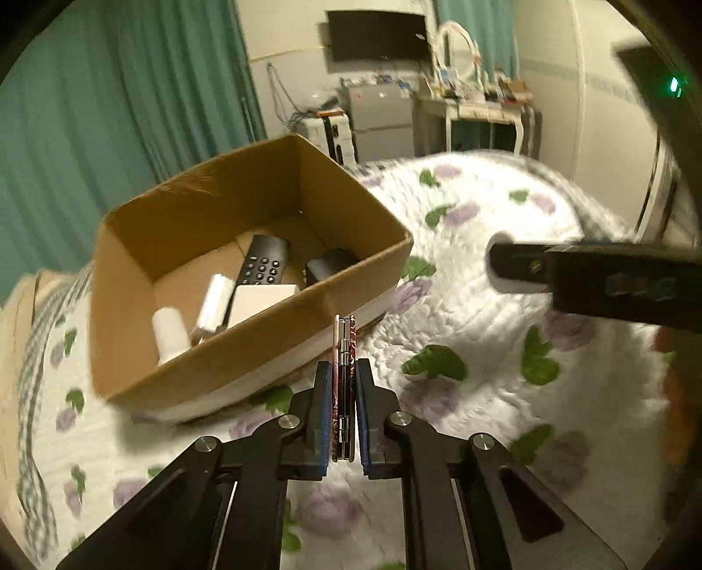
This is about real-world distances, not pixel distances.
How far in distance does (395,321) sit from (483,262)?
0.305ft

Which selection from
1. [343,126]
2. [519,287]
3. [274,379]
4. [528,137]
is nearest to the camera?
[519,287]

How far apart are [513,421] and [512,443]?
0.053 feet

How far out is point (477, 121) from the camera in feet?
5.32

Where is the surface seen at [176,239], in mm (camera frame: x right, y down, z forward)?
(-179, -66, 248)

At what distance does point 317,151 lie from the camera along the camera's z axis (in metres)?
0.21

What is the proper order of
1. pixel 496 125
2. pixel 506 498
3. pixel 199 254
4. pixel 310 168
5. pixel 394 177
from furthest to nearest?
pixel 496 125 > pixel 394 177 > pixel 199 254 > pixel 310 168 > pixel 506 498

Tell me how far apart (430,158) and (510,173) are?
0.430 ft

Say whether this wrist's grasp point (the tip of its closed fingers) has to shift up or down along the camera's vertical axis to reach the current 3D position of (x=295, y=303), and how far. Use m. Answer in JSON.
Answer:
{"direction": "up", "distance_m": 0.033}

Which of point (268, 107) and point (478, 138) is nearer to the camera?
point (268, 107)

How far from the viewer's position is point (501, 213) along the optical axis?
0.24 m

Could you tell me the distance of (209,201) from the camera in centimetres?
24.3

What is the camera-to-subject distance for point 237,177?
0.24m

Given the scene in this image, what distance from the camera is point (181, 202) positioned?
0.733 feet

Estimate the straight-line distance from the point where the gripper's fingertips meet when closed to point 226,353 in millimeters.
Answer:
61

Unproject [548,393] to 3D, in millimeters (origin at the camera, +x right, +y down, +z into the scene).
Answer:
(135, 61, 130)

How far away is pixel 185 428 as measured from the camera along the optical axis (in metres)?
0.17

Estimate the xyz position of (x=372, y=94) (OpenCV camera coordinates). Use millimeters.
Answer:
(181, -1202, 1241)

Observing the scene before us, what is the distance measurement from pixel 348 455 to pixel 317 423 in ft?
0.12

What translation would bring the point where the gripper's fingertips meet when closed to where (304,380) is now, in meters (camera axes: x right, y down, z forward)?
(-0.029, 0.029, 0.076)

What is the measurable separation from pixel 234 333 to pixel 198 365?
0.095ft

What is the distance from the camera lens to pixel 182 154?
1536 millimetres

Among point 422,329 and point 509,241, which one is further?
point 422,329

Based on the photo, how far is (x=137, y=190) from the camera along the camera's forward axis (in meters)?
1.28

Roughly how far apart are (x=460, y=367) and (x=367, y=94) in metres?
1.64

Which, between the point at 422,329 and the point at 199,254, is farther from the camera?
the point at 199,254

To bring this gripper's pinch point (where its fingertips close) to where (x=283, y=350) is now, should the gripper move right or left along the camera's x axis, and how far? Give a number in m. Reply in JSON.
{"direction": "left", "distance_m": 0.036}
